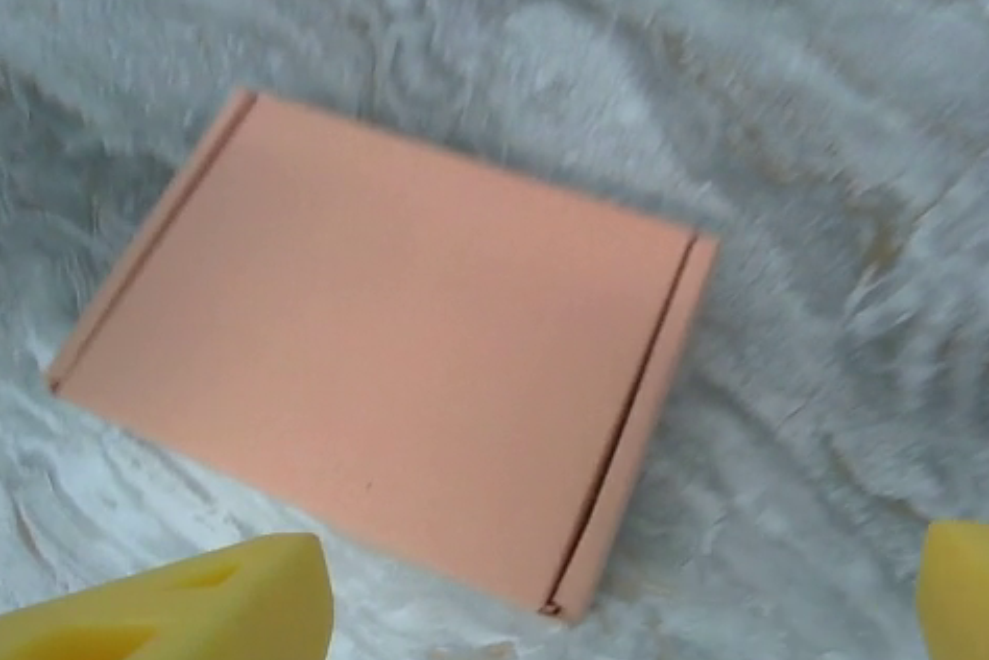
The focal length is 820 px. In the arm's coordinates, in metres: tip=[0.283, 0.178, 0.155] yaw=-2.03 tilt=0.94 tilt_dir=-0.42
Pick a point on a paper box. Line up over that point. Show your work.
Paper box: pixel (393, 341)
Going straight down, the gripper lands at: (655, 638)
Gap right in the image ≈ -0.064 m
Gap up in the image ≈ 0.068 m
Image right, in the arm's axes = (cos(yaw), sin(yaw)) = (cos(-2.03), sin(-2.03)) = (-0.443, -0.896)
Image up, in the arm's axes = (-sin(yaw), cos(yaw)) = (0.896, -0.443)
Move = gap right · image right + gap up · image up = -0.064 · (-0.443, -0.896) + 0.068 · (0.896, -0.443) = (0.089, 0.027) m
Target = tip + move = (0.283, 0.178) + (0.089, 0.027) = (0.372, 0.205) m
Distance to move = √(0.089² + 0.027²) = 0.093 m
Already lined up (within 0.02 m)? 0.093 ≥ 0.02, so no
